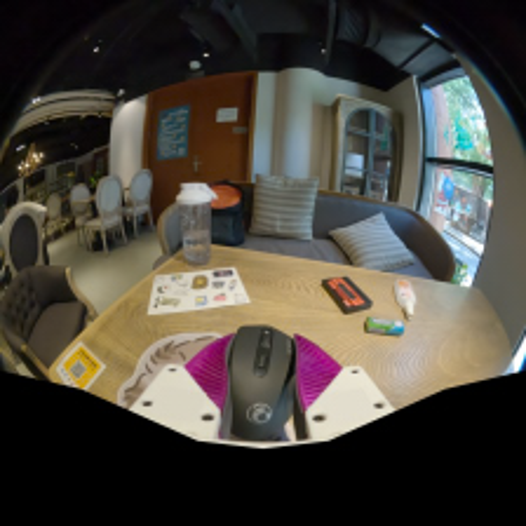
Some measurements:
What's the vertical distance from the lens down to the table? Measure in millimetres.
The camera is at 275 mm.
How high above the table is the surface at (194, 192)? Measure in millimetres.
Its height is 206 mm.
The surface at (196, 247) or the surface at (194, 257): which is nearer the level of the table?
The surface at (194, 257) is lower.
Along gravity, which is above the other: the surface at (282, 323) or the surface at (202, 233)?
The surface at (202, 233) is higher.
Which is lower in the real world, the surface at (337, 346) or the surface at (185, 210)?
It's the surface at (337, 346).
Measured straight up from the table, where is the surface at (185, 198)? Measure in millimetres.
It's 193 mm up.
